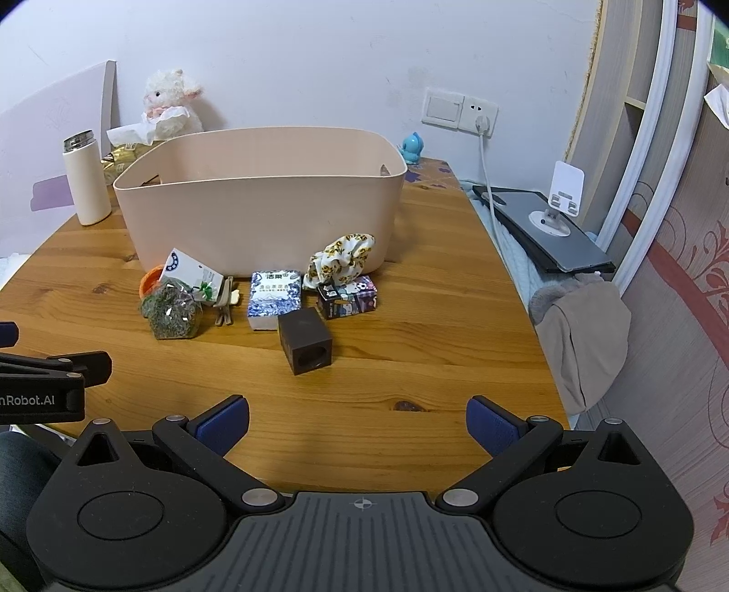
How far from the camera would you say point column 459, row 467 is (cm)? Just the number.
21.9
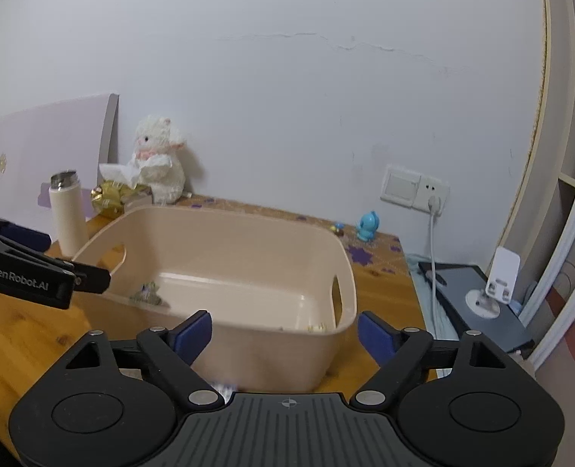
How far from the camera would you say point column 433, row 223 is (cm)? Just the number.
68.3
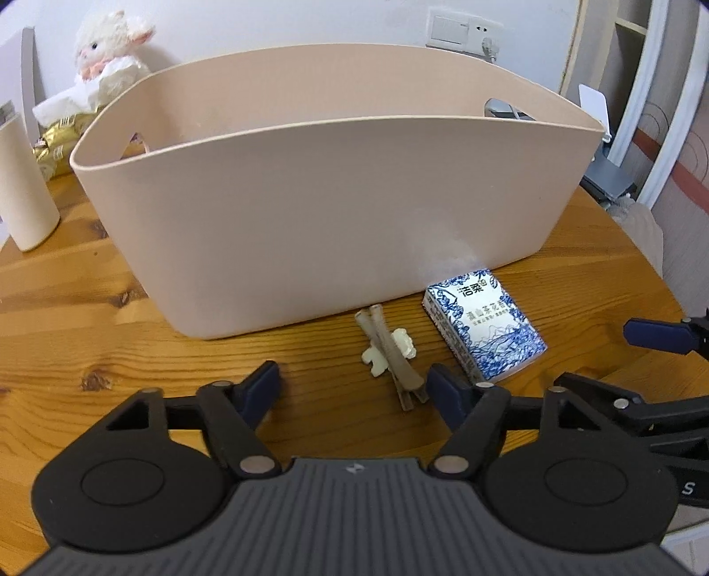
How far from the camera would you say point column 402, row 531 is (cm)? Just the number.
4.2
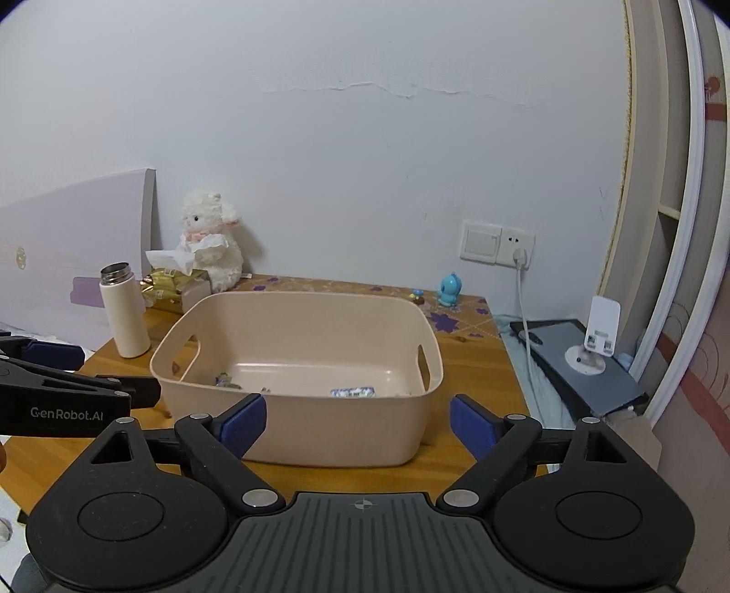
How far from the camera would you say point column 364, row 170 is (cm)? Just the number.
68.5
